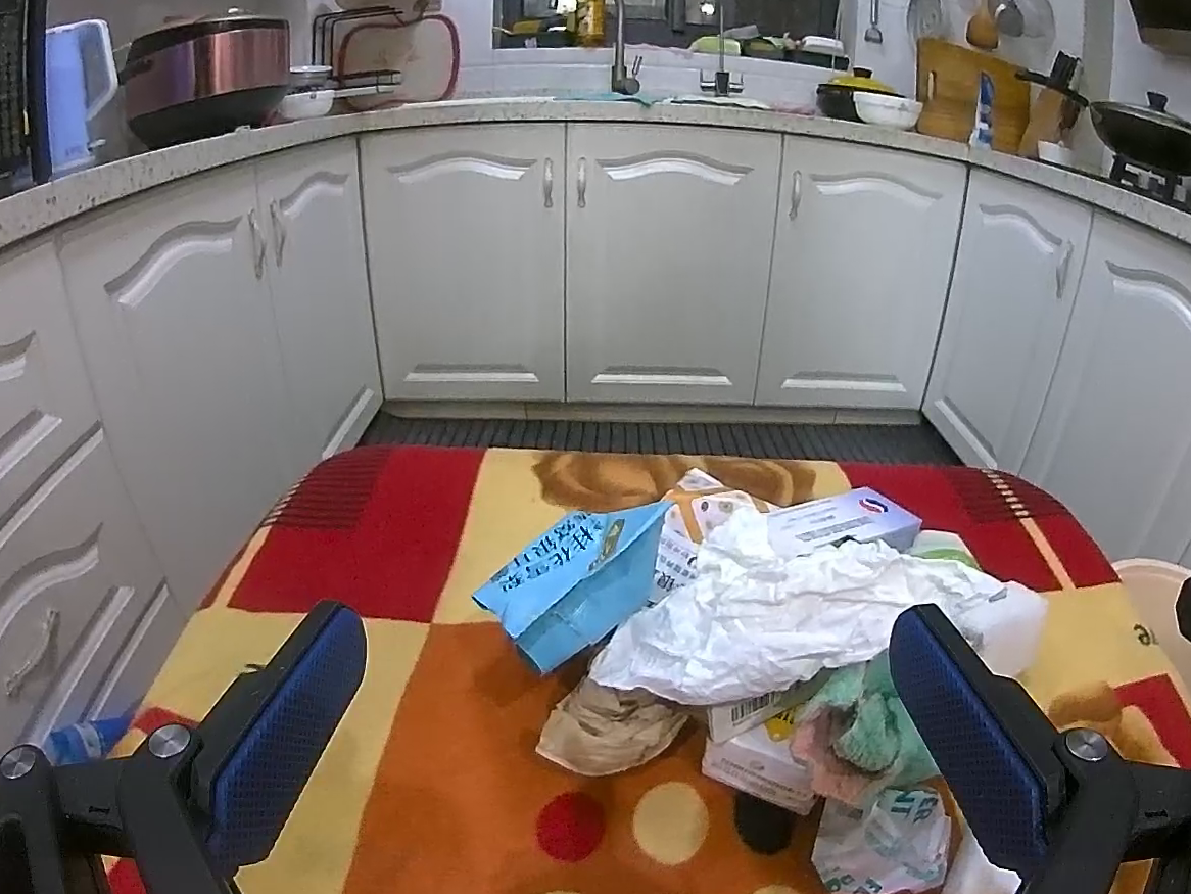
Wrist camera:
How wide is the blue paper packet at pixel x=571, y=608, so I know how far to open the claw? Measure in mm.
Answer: 73 millimetres
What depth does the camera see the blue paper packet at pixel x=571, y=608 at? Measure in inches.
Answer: 8.4 inches
